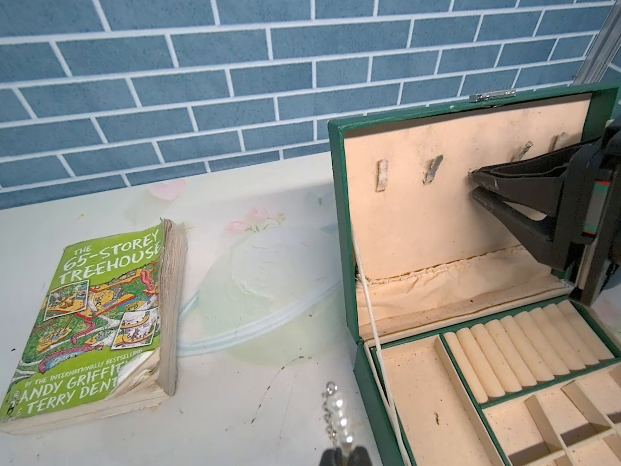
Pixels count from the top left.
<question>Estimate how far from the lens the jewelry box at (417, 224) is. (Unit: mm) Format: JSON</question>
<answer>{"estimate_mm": 249}</answer>
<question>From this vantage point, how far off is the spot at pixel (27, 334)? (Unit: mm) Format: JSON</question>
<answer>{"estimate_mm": 357}</answer>
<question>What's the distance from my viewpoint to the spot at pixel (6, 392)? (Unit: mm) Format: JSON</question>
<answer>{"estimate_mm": 314}</answer>
